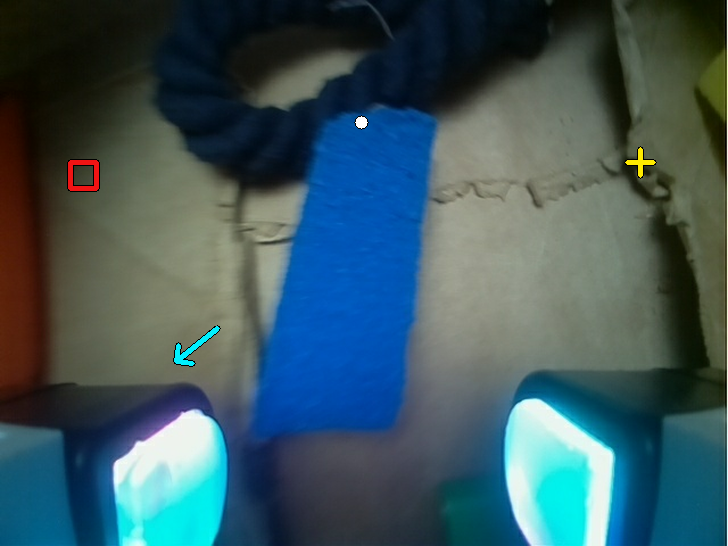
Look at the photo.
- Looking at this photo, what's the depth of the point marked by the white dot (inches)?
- About 3.2 in.
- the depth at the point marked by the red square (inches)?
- 4.2 in.
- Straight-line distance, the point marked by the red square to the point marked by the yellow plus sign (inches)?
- ~5.9 in
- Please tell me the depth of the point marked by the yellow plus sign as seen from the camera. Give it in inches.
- Looks like 3.3 in.
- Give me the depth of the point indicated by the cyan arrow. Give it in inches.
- Approximately 3.8 in.
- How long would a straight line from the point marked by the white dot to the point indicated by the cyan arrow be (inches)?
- Roughly 3.0 in in a straight line.
